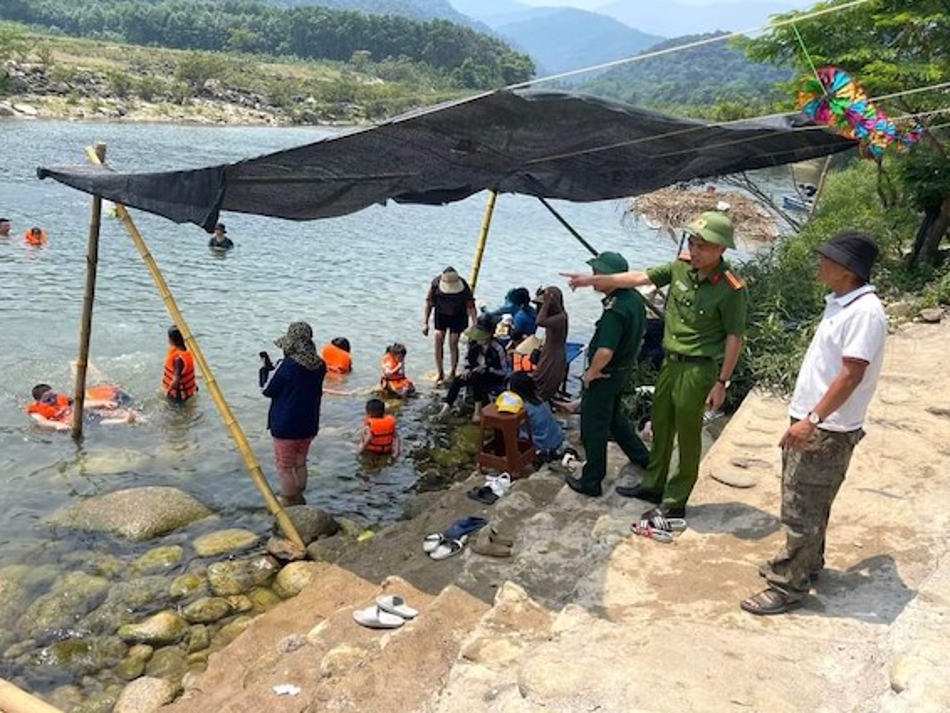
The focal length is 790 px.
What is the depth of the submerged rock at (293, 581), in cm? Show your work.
Opposite edges: (278, 595), (313, 563)
Actual size ≈ 36.7 cm
Size in pixels = √((313 - 278)² + (595 - 563)²) = 47 px
Depth = focal length · actual size / size in pixels = 790 · 36.7 / 47 = 616.9 cm
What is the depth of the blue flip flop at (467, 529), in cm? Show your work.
Opposite edges: (443, 536), (486, 520)
Actual size ≈ 34.7 cm
Size in pixels = √((486 - 443)² + (536 - 520)²) = 46 px
Depth = focal length · actual size / size in pixels = 790 · 34.7 / 46 = 595.9 cm
